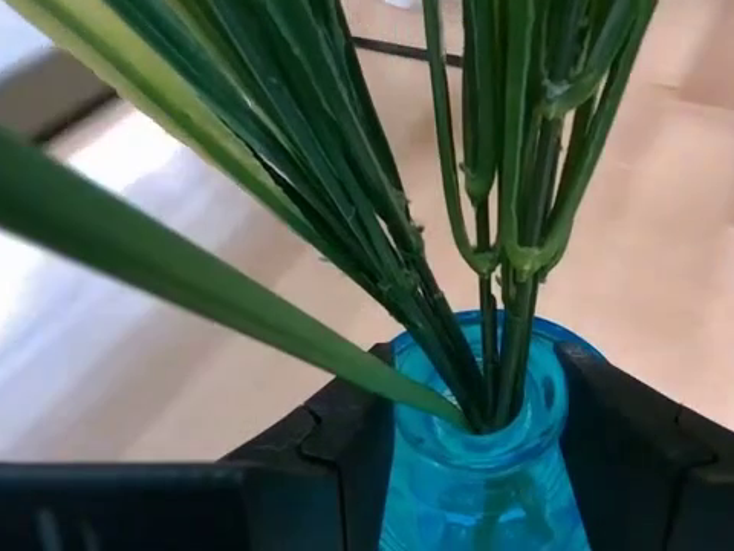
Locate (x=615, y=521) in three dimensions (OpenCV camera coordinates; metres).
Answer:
(0.037, 0.037, 0.070)

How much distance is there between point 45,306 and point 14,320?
0.051ft

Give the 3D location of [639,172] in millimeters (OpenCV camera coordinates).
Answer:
(153, -58, 263)

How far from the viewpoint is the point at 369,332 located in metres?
0.229

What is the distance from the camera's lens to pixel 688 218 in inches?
9.29

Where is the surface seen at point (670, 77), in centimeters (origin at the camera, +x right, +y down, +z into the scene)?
(20.4, -13.4, 31.4)

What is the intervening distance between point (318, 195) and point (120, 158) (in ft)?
1.122

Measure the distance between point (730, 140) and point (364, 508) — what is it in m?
0.307

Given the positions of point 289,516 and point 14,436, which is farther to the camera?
point 14,436

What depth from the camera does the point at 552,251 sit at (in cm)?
7.7

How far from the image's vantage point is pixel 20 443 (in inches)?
8.93

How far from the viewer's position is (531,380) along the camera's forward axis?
0.328 ft

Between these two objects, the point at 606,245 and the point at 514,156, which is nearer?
the point at 514,156

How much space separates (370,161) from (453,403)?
48mm

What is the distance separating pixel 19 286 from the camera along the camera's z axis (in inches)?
11.53

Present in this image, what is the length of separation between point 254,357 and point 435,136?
0.587 ft

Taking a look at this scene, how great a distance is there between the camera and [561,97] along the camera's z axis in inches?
2.50

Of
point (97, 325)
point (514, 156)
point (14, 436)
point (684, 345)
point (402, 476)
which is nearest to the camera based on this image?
point (514, 156)

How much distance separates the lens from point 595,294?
8.61 inches

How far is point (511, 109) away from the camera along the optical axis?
65 millimetres

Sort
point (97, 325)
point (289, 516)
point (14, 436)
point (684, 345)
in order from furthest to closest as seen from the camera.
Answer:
1. point (97, 325)
2. point (14, 436)
3. point (684, 345)
4. point (289, 516)

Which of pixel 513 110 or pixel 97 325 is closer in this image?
pixel 513 110
